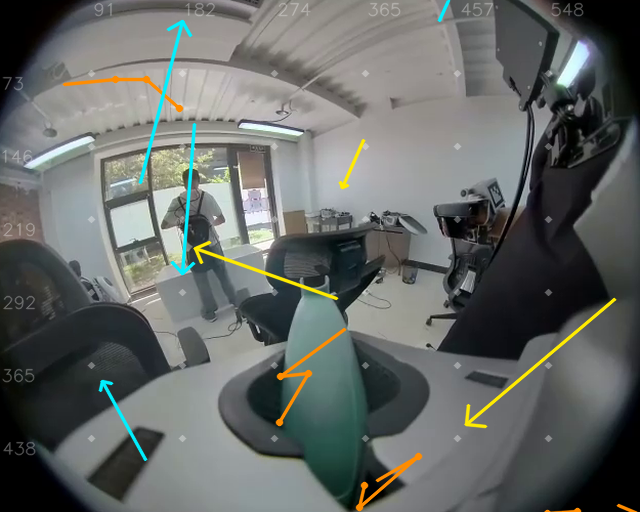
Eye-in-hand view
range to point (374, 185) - 4.10 m.
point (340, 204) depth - 5.09 m.
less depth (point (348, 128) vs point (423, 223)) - Point (423, 223).
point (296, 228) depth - 5.82 m.
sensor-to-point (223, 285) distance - 2.52 m.
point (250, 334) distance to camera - 2.11 m.
